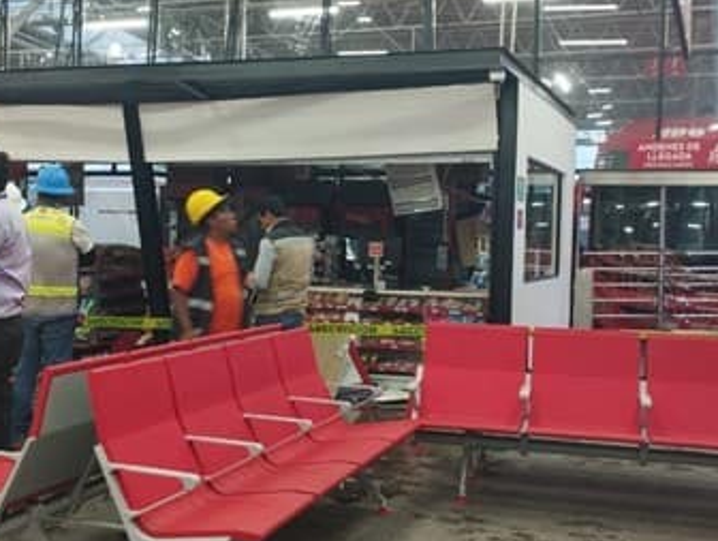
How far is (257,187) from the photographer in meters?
11.4

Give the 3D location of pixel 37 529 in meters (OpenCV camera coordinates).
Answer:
(-1.41, 1.14, 4.32)

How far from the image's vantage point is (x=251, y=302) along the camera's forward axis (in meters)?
7.23

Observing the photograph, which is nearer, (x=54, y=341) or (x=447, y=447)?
(x=54, y=341)

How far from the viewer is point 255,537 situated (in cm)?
373

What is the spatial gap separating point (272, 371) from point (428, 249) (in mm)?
5483

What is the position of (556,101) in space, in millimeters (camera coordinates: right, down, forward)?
(1907, -1645, 10076)

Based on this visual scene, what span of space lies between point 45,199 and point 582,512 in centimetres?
380

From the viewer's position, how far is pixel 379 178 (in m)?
11.7

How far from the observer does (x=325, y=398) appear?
6296 mm

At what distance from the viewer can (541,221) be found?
10.3 metres

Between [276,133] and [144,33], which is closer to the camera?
[276,133]

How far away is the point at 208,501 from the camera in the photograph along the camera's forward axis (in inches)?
175

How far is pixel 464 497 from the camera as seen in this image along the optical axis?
6307 millimetres

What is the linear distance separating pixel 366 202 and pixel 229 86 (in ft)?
11.5

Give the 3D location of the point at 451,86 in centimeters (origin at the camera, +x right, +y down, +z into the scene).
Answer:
(71, -142, 790)

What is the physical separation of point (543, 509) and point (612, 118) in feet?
104

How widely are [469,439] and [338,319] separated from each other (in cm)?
325

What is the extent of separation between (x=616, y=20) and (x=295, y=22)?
7.90 m

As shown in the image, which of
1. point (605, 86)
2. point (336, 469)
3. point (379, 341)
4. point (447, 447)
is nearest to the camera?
point (336, 469)

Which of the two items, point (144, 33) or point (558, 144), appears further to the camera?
point (144, 33)

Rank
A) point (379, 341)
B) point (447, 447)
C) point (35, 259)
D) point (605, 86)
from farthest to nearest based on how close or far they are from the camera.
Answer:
1. point (605, 86)
2. point (379, 341)
3. point (447, 447)
4. point (35, 259)

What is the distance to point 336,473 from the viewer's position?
16.0 ft
